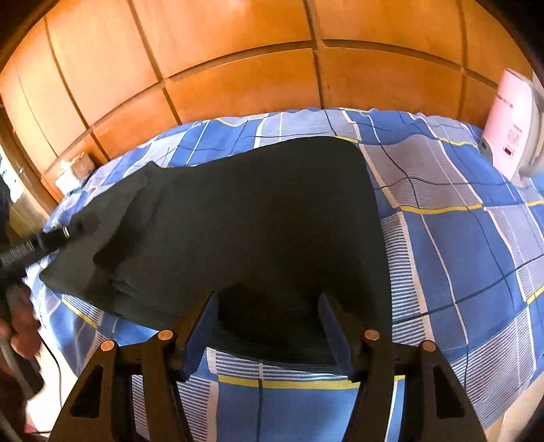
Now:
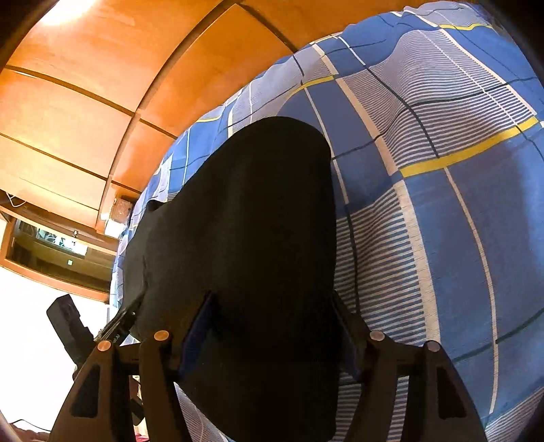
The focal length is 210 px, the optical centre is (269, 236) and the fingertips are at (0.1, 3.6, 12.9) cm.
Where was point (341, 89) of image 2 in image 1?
[361, 151]
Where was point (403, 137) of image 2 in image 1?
[402, 192]
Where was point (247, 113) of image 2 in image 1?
[276, 134]
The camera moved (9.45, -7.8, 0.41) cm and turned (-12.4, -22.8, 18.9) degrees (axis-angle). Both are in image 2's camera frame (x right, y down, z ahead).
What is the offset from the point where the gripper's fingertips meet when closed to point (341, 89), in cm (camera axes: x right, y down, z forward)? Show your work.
Same point in image 1: (361, 151)
Lens distortion: significant, but it mostly cancels in the depth
Without the rotation = (361, 151) rotated by (12.4, 22.8, -18.9) degrees = (453, -6)
Shift in x = 453 − 341 = 112 px
Pixels from centre = 453 − 269 = 184 px
Depth = (focal length × move right − pixels from centre × move ahead) / shift = (210 × 9.45 − 184 × 0.41) / 112 = (1984.5 − 75.44) / 112 = 1909.06 / 112 = 17.0 cm
Right of the camera ≈ 7.5 cm
Down from the camera ≈ -15.4 cm
Offset = (right, down, depth) − fingertips = (7.5, -15.4, 17.0) − (0.1, 3.6, 12.9) = (7.4, -19.0, 4.1) cm
Would the fingertips close on that exact spot? no
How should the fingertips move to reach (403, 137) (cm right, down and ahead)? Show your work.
Same point in image 1: (402, 192)
Lens distortion: too large to triangulate
Depth by eye ≈ 11.3 cm
Right of the camera ≈ 9.4 cm
Down from the camera ≈ -6.9 cm
Offset = (right, down, depth) − fingertips = (9.4, -6.9, 11.3) − (0.1, 3.6, 12.9) = (9.3, -10.5, -1.6) cm
Would the fingertips close on that exact spot? no
